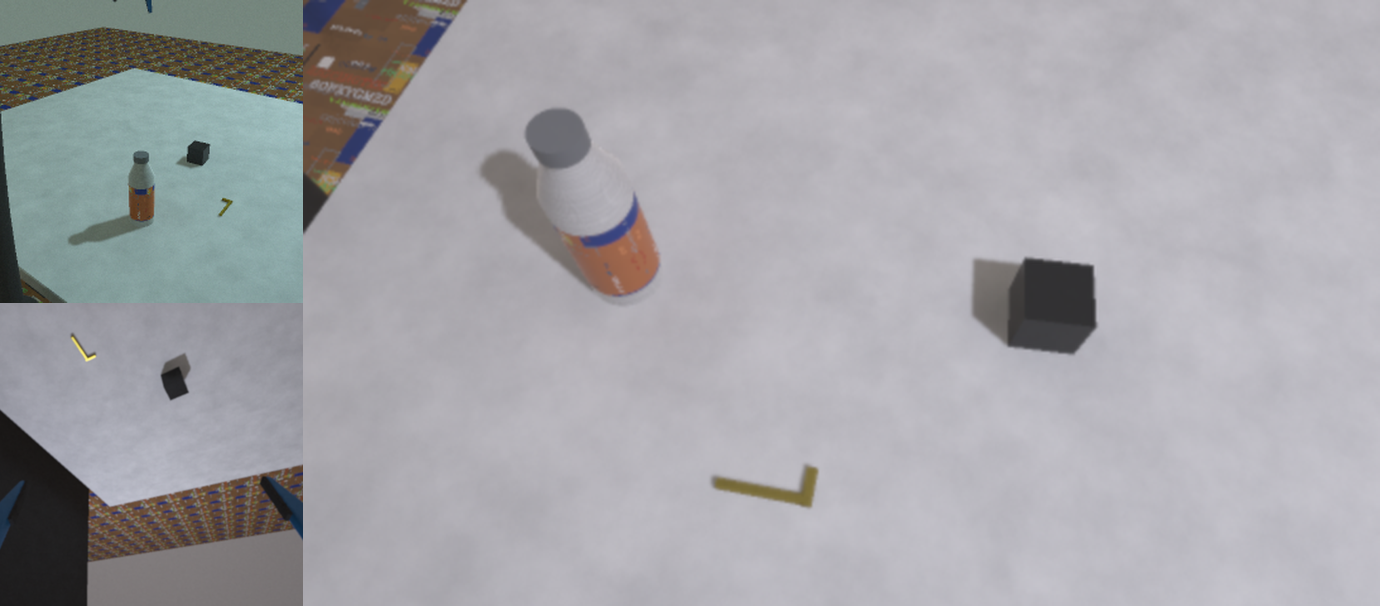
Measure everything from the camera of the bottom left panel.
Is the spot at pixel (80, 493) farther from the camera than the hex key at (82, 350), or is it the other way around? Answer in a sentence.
Looking at the spot at pixel (80, 493) and the hex key at (82, 350), the one further back is the spot at pixel (80, 493).

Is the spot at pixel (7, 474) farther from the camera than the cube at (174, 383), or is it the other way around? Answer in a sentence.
Looking at the spot at pixel (7, 474) and the cube at (174, 383), the one further back is the spot at pixel (7, 474).

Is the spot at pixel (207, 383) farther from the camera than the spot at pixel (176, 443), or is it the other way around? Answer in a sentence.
Looking at the spot at pixel (207, 383) and the spot at pixel (176, 443), the one further back is the spot at pixel (176, 443).

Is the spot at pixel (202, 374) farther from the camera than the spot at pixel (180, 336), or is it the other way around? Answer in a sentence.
Looking at the spot at pixel (202, 374) and the spot at pixel (180, 336), the one further back is the spot at pixel (202, 374).

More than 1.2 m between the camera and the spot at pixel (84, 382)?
no

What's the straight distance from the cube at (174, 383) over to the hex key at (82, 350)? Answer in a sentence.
Measured point to point, the cube at (174, 383) and the hex key at (82, 350) are 0.208 m apart.

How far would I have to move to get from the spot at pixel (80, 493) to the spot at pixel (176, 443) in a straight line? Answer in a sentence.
A straight line from the spot at pixel (80, 493) to the spot at pixel (176, 443) would be 0.583 m long.

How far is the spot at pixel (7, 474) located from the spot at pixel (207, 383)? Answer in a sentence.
distance from the spot at pixel (7, 474) to the spot at pixel (207, 383) is roughly 0.630 m

